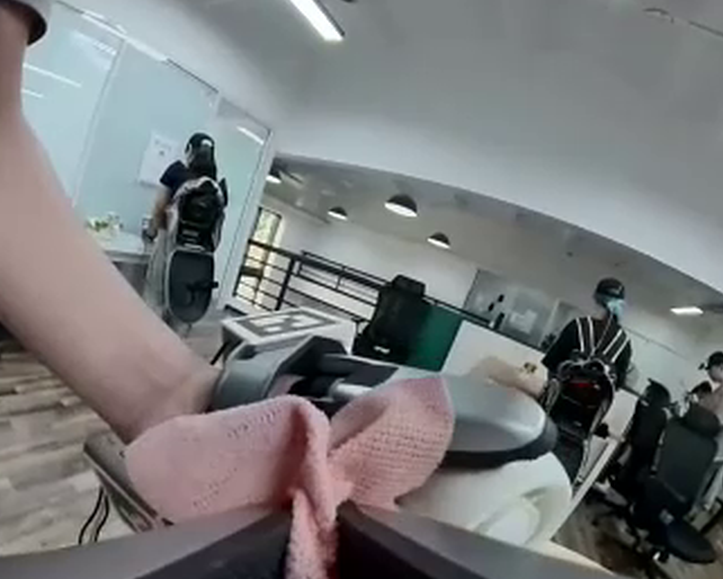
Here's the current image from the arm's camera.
point <458, 48> distance from lens: 3.28 m.
viewer distance to point <30, 492>: 0.79 m.
estimated depth of point <447, 368>: 3.25 m.
foreground pick, point <368, 210> vs point <75, 109>: Point <75, 109>.
range to point <275, 188>: 5.36 m.
distance from camera to point <534, 98>: 3.07 m.
true distance point <447, 368> to point <75, 109>: 4.02 m.
